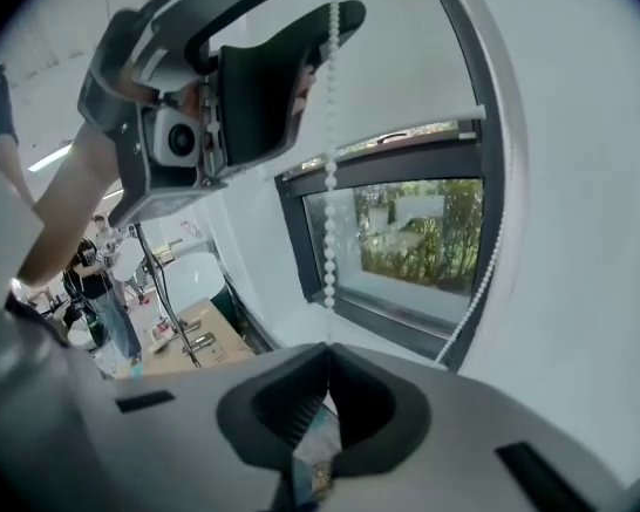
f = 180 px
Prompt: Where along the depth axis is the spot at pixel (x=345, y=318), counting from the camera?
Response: 76.7 centimetres

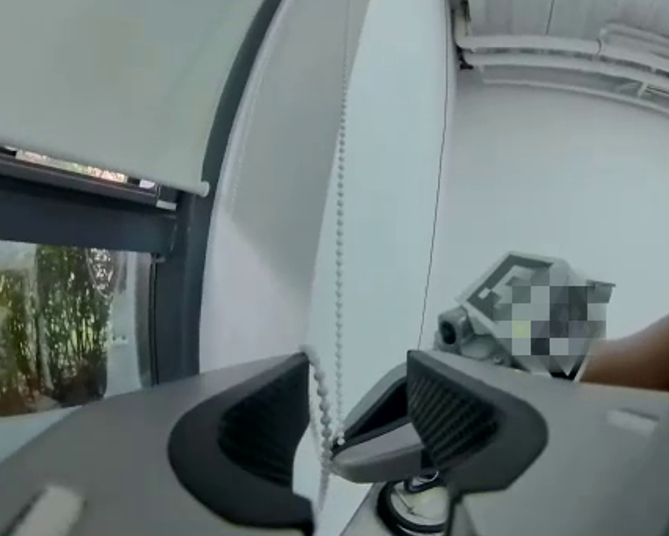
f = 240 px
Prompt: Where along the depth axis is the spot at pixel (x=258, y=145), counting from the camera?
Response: 31.3 centimetres

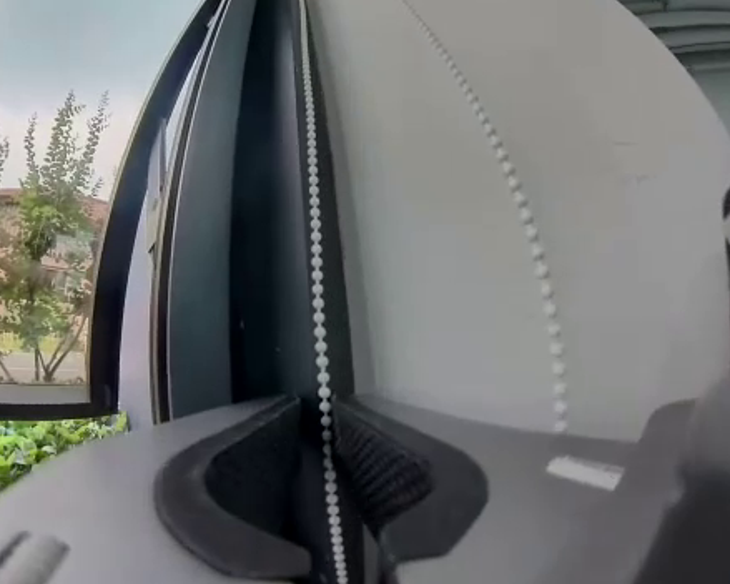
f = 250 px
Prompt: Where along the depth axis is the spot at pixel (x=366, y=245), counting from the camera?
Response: 14.0 centimetres

